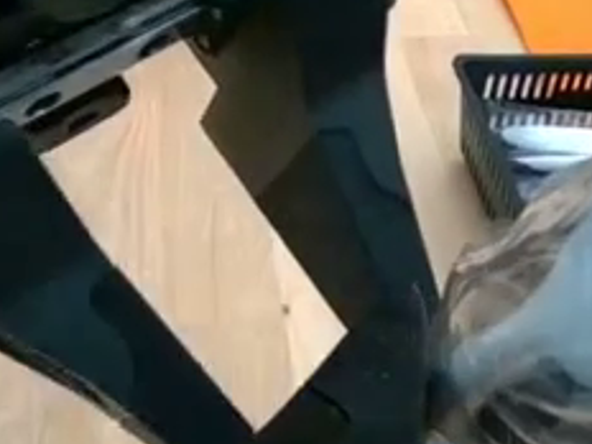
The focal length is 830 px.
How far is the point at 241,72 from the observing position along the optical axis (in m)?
0.139

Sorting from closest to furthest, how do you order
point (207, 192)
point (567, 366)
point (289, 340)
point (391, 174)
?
point (567, 366), point (391, 174), point (289, 340), point (207, 192)

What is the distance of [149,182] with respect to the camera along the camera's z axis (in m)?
0.391

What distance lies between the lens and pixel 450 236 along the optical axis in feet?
1.262

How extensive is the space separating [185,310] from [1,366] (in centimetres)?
7.2

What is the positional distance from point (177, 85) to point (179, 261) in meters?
0.117

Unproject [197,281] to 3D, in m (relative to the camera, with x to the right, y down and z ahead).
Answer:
(-0.041, 0.025, 0.357)

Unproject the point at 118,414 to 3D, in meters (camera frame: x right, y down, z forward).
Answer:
(-0.024, 0.026, 0.116)

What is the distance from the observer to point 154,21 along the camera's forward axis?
132mm

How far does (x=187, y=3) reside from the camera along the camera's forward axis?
0.134 meters

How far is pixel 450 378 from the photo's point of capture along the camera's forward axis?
8.6cm

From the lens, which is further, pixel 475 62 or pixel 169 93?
pixel 169 93

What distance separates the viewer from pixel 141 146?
406 millimetres

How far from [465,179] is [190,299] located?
15.2 centimetres

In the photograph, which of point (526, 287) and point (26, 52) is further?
point (26, 52)

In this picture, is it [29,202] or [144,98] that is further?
[144,98]

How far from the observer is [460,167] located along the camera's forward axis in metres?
0.417

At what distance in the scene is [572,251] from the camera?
75mm

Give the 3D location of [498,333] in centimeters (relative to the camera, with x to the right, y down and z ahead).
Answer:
(2.0, 1.1, 8.0)

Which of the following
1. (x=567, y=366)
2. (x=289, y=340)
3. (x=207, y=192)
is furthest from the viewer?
(x=207, y=192)

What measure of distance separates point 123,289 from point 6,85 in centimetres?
3.6

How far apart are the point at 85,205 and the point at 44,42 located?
0.859 feet

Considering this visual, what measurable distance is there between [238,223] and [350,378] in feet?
1.001
